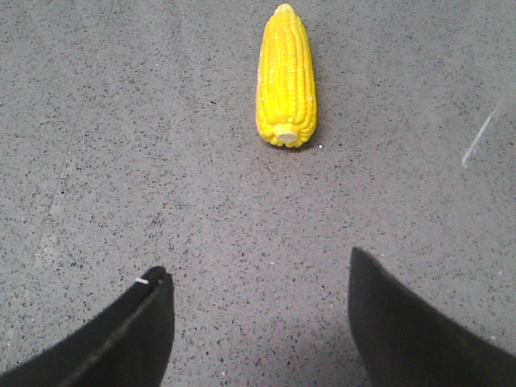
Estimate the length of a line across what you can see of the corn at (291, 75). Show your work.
Actual size ≈ 5.0 cm
Opposite edges: (257, 75), (314, 75)
Size in pixels = 314 − 257 = 57 px
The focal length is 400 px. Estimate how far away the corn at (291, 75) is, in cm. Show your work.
Depth = focal length × actual size ÷ size in pixels = 400 × 5.0 ÷ 57 = 35.1 cm
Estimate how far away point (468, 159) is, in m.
0.339
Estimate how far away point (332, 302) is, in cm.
27.1
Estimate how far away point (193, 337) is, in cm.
25.9
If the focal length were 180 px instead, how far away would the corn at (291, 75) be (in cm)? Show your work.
Depth = focal length × actual size ÷ size in pixels = 180 × 5.0 ÷ 57 = 15.8 cm
